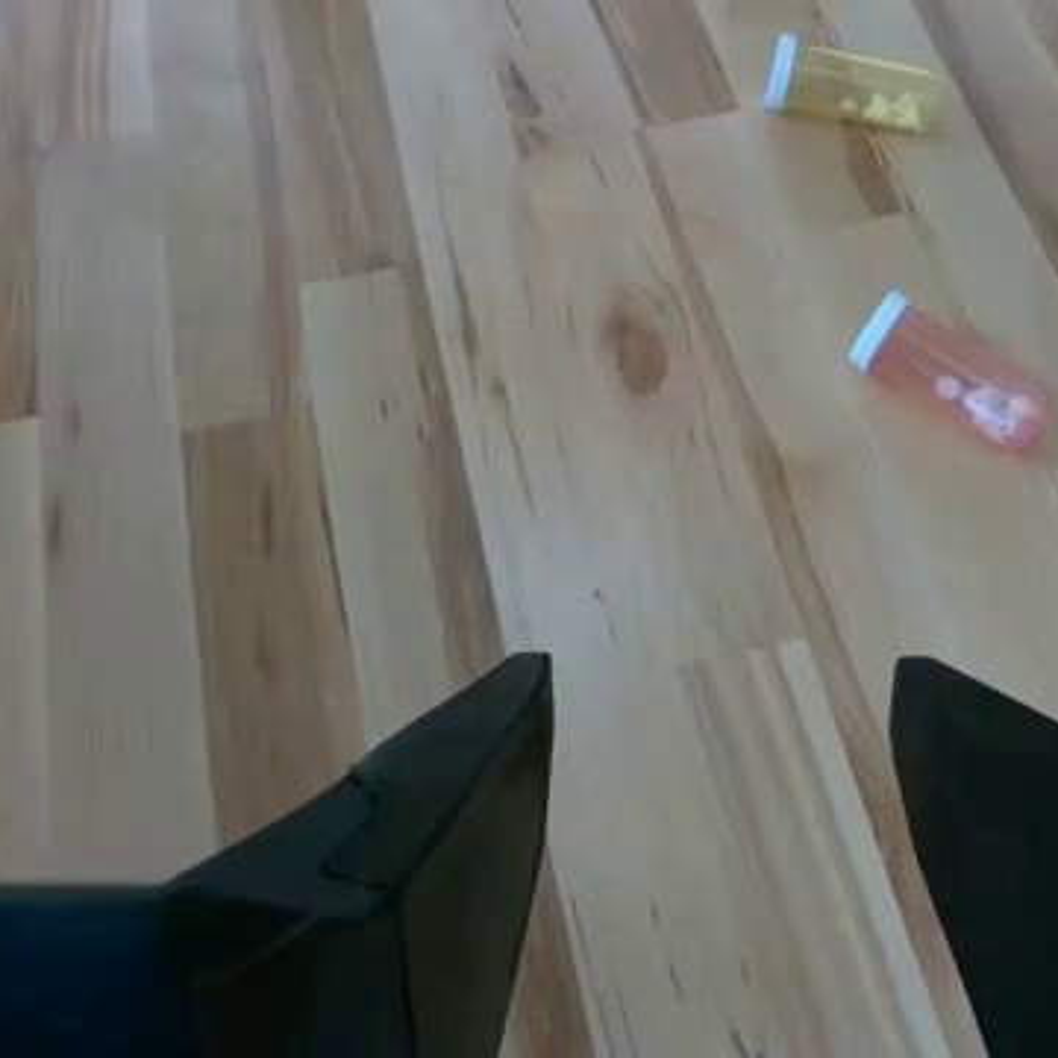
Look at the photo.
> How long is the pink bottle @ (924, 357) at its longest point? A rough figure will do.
7 cm
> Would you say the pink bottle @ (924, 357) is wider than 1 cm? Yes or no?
Yes
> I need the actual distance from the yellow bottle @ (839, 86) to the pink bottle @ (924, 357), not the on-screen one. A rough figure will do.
13 cm
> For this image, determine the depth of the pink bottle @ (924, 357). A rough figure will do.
32 cm
